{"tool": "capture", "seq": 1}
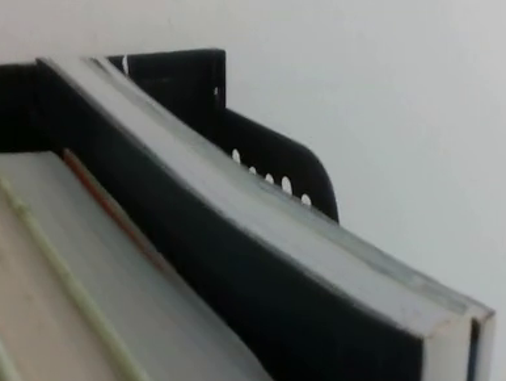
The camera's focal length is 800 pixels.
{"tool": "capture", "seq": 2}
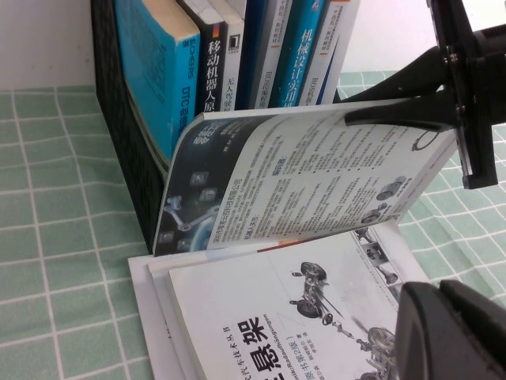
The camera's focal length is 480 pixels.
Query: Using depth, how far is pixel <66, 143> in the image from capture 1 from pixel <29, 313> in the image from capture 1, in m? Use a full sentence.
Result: From pixel <66, 143> in the image from capture 1 to pixel <29, 313> in the image from capture 1 it is 0.115 m.
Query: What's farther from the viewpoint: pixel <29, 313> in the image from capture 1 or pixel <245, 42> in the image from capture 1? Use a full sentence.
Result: Between pixel <29, 313> in the image from capture 1 and pixel <245, 42> in the image from capture 1, the one lying at greater depth is pixel <245, 42> in the image from capture 1.
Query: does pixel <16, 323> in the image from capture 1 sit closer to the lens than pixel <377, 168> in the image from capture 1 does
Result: yes
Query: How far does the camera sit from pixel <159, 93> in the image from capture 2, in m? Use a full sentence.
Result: The z-distance from the camera to pixel <159, 93> in the image from capture 2 is 0.363 m.
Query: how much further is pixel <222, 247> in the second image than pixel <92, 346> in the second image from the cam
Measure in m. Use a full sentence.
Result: The range offset of pixel <222, 247> in the second image beyond pixel <92, 346> in the second image is 0.074 m.
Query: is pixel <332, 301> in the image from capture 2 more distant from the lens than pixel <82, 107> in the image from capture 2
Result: no
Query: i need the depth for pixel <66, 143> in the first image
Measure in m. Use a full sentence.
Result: Pixel <66, 143> in the first image lies at roughly 0.283 m from the camera.
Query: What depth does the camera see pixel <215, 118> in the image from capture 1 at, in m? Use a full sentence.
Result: The camera depth at pixel <215, 118> in the image from capture 1 is 0.364 m.
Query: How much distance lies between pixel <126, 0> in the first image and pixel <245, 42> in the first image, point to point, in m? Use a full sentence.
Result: Between pixel <126, 0> in the first image and pixel <245, 42> in the first image, the distance is 0.062 m.
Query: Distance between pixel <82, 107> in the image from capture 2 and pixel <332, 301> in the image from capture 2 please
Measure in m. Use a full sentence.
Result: A string stretched from pixel <82, 107> in the image from capture 2 to pixel <332, 301> in the image from capture 2 would measure 0.387 m.
